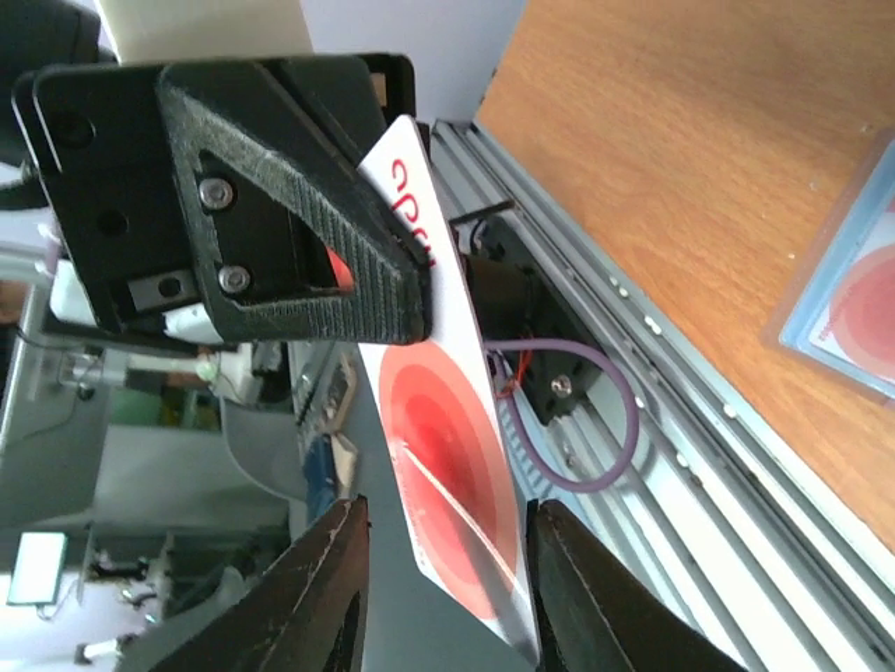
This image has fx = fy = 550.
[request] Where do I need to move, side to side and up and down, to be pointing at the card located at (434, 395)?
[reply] left: 0.2 cm, then up: 1.9 cm
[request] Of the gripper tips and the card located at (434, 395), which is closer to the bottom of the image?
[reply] the gripper tips
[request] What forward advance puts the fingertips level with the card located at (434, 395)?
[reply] 1.2 cm
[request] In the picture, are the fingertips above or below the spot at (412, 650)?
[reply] above
